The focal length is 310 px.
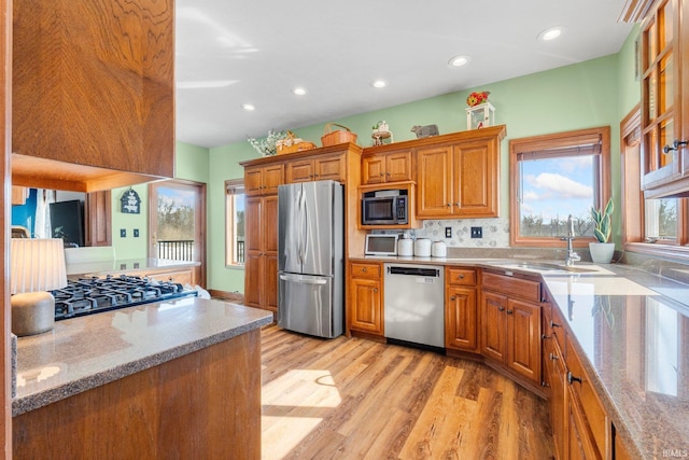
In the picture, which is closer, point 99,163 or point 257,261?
point 99,163

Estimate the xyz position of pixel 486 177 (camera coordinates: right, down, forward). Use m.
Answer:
(1.33, -0.49, 2.92)

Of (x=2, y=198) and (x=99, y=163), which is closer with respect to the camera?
(x=2, y=198)

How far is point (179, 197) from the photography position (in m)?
5.05

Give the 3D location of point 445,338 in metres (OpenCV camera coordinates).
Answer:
(0.92, 0.99, 2.84)

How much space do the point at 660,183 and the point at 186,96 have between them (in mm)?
3837

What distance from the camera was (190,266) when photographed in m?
2.77

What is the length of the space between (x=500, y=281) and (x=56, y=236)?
4893 millimetres

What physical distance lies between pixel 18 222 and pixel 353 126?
13.4 feet

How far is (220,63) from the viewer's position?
2701mm

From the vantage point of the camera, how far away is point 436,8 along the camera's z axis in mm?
2080

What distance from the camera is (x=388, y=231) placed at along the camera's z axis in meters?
3.63

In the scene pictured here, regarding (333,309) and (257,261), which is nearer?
(333,309)

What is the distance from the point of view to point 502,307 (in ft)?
8.01

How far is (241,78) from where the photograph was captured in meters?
2.98

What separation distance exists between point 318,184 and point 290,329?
1.65m

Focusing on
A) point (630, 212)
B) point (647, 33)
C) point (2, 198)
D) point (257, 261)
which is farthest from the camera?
point (257, 261)

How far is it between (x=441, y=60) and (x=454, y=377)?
8.67ft

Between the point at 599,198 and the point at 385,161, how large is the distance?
1977 mm

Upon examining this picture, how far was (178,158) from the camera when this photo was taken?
4.79 m

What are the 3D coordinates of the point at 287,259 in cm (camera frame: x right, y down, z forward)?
(-65, 33, 357)

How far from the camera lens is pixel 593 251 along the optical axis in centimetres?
253

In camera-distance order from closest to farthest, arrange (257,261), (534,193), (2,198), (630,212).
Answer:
(2,198), (630,212), (534,193), (257,261)
